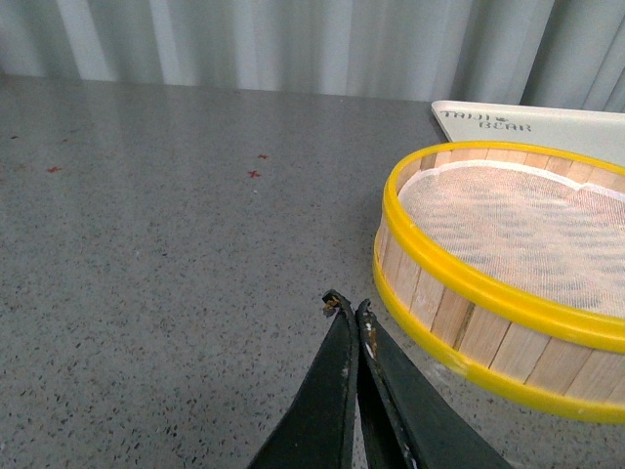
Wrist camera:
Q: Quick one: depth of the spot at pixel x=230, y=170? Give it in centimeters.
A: 42.4 centimeters
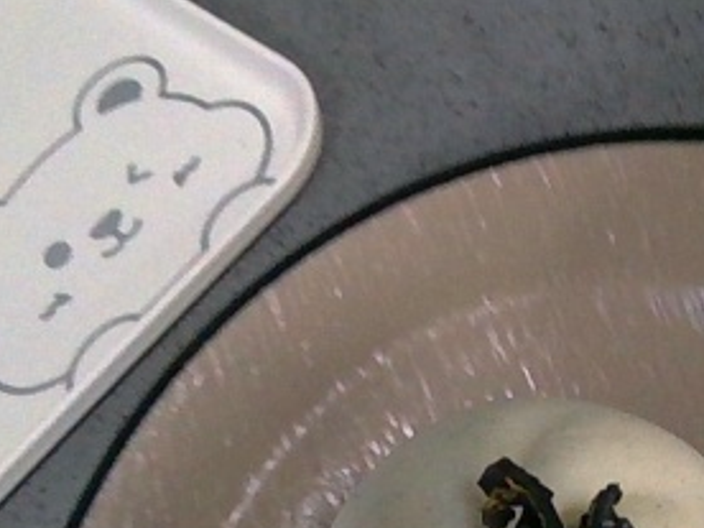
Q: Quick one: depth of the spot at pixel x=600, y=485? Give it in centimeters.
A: 10.3 centimeters
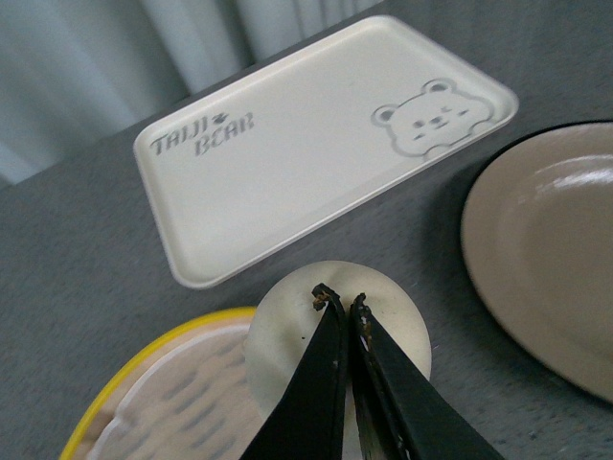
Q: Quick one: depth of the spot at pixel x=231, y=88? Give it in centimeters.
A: 51.3 centimeters
